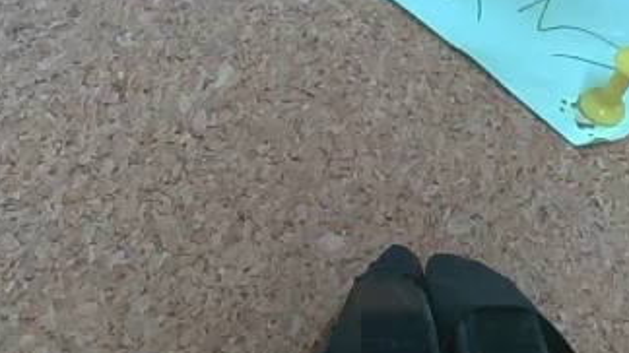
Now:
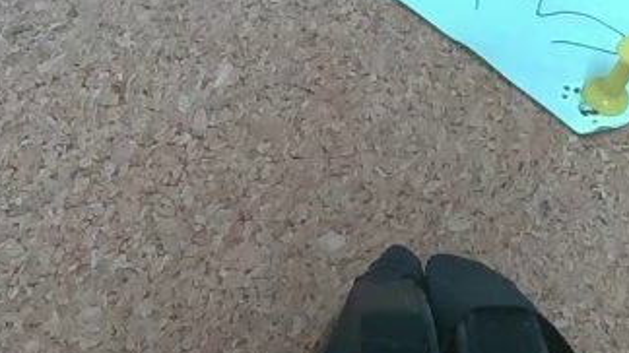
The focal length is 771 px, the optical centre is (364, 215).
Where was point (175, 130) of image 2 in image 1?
[175, 130]
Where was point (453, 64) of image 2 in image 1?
[452, 72]
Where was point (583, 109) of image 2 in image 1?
[580, 122]
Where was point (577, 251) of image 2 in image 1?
[575, 256]
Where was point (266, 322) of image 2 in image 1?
[265, 321]
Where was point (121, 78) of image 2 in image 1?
[122, 77]
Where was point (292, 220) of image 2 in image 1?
[291, 220]
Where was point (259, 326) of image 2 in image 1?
[257, 324]
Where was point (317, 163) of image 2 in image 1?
[317, 165]
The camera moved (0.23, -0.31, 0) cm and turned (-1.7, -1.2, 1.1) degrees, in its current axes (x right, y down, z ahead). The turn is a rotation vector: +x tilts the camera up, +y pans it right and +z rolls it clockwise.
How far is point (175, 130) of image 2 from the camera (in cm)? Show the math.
Same point in image 1: (175, 130)
Lens distortion: small
With the camera's turn undone = (175, 130) rotated by (1.7, 1.2, -1.1) degrees = (190, 111)
Shift in y = 111 - 130 = -19 px
Pixels from centre = 111 - 215 = -104 px
Depth = (focal length * move down - pixels from centre * move ahead) / shift = (771 * (-0.31) - (-104) * 0) / (-19) = (-239.01 - 0) / (-19) = -239.01 / (-19) = 12.6 cm
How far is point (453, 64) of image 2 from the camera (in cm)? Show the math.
Same point in image 1: (452, 72)
Lens distortion: small
With the camera's turn undone = (452, 72) rotated by (1.7, 1.2, -1.1) degrees = (466, 46)
Shift in y = 46 - 64 = -18 px
Pixels from centre = 46 - 215 = -169 px
Depth = (focal length * move down - pixels from centre * move ahead) / shift = (771 * (-0.31) - (-169) * 0) / (-18) = (-239.01 - 0) / (-18) = -239.01 / (-18) = 13.3 cm
